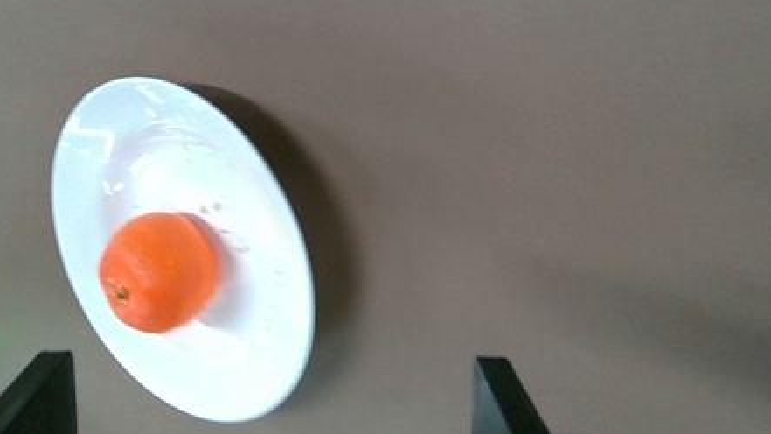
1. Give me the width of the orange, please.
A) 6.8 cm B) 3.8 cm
A)
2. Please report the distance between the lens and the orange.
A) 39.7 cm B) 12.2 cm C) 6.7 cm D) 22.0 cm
A)
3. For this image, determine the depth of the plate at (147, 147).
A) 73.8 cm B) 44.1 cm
B)
